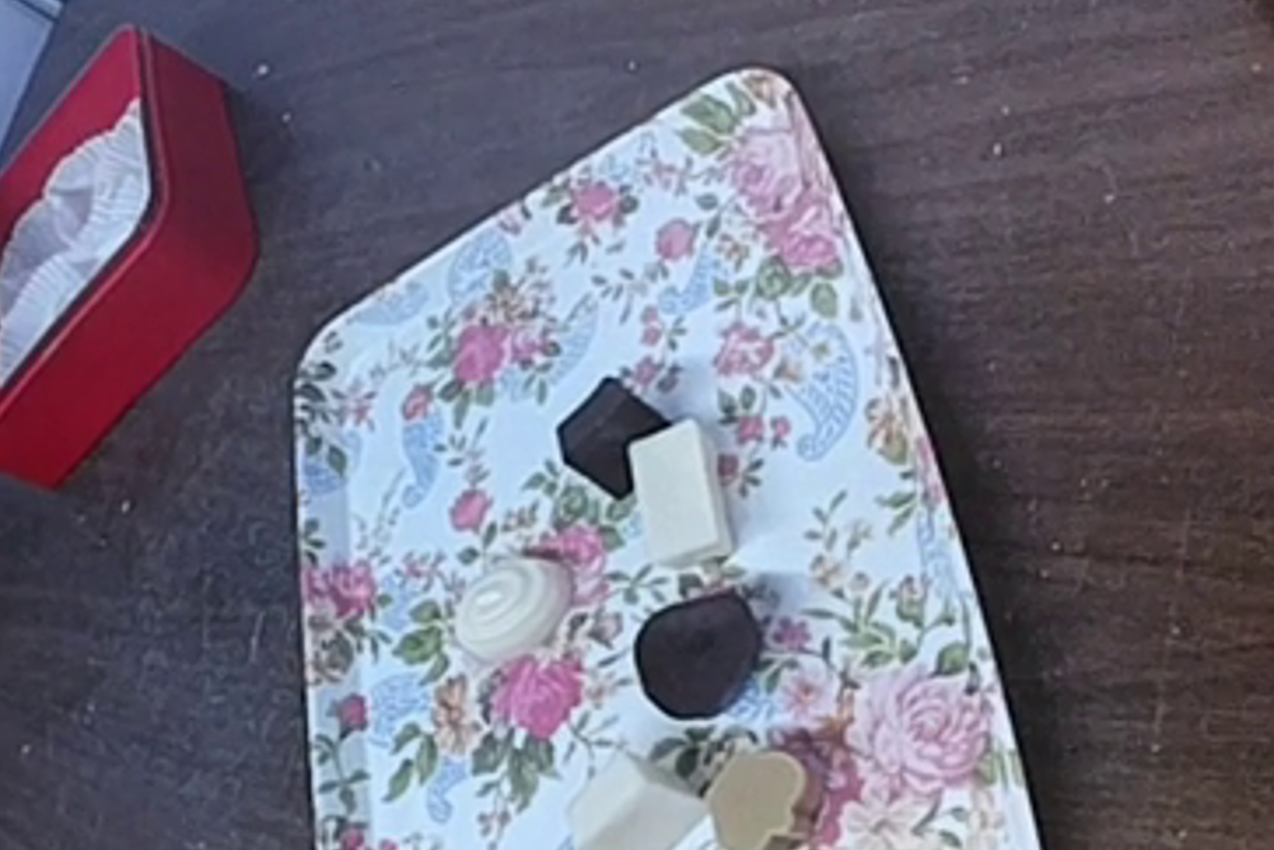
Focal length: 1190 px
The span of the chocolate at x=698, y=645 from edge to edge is 32 mm.
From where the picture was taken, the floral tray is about 350 mm away.
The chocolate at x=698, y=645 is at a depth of 288 mm.
